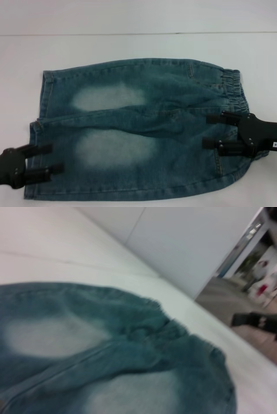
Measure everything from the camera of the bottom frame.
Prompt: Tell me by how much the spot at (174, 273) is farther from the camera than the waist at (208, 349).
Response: 489 mm

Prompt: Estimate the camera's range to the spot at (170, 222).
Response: 1018 mm

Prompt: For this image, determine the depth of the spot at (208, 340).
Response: 670 mm

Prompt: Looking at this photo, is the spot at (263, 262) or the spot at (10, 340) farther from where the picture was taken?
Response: The spot at (263, 262)

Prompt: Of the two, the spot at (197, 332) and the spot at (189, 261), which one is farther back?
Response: The spot at (189, 261)

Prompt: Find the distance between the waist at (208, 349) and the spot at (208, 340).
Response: 148 mm

